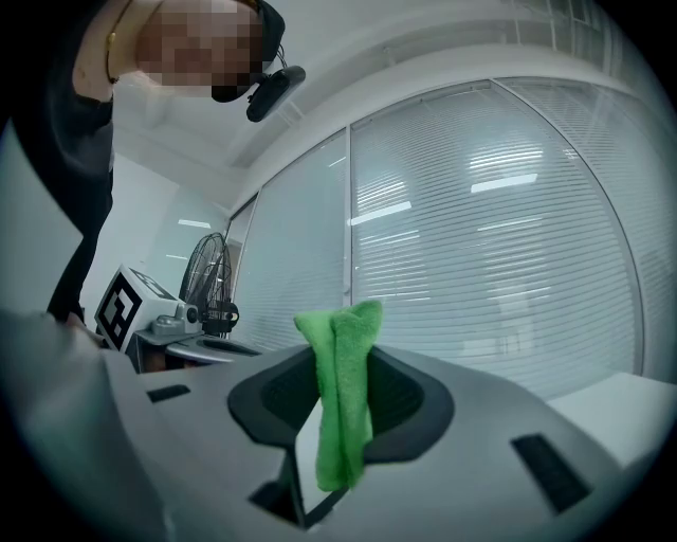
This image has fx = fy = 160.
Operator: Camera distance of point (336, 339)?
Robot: 9.6 centimeters
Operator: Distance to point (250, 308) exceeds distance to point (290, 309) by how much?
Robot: 22.0 centimeters
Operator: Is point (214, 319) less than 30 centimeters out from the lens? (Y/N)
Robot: N
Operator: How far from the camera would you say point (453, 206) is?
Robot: 45.6 centimeters
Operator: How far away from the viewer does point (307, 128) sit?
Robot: 135.4 centimeters
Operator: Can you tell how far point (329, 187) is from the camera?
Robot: 81.8 centimeters
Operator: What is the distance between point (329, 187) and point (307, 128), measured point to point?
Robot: 119.2 centimeters
